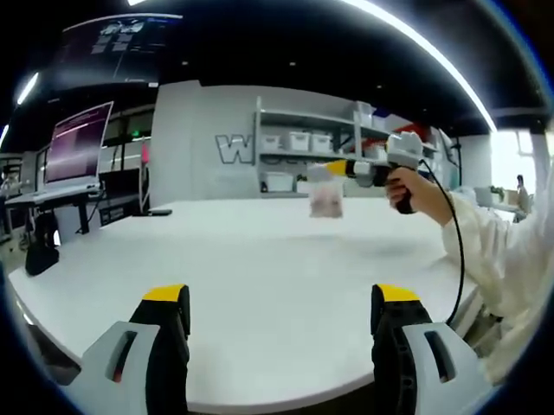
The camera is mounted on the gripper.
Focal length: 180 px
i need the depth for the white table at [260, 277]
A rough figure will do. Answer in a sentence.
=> The camera's distance to the white table at [260, 277] comes out to 9 inches.
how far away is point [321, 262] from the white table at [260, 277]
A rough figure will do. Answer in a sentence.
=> Measured in 3D, the distance from the white table at [260, 277] to point [321, 262] is 4 inches.
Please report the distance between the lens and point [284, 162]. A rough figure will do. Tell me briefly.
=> The distance from the camera to point [284, 162] is 118 inches.
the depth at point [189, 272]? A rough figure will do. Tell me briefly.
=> The camera sees point [189, 272] at a depth of 9 inches.
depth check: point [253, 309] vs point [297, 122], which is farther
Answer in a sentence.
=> Given point [253, 309] and point [297, 122], the farther one from the lens is point [297, 122].
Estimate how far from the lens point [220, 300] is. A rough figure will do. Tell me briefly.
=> The depth of point [220, 300] is 7 inches.
